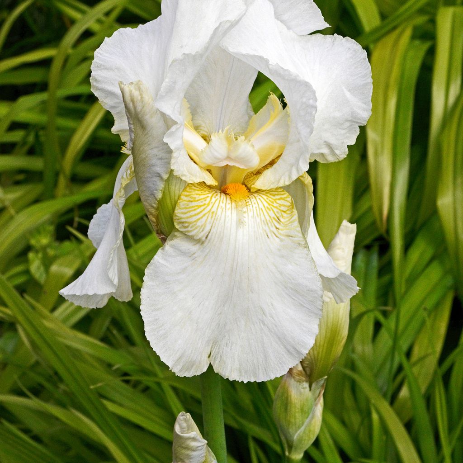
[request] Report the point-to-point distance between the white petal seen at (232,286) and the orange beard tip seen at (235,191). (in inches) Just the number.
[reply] 1.8
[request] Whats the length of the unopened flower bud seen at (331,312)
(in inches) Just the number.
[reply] 3.0
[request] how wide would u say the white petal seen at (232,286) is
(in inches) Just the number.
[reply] 2.6
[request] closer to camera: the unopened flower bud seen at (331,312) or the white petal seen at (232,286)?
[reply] white petal
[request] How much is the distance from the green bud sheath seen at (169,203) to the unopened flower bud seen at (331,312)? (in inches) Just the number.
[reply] 4.7
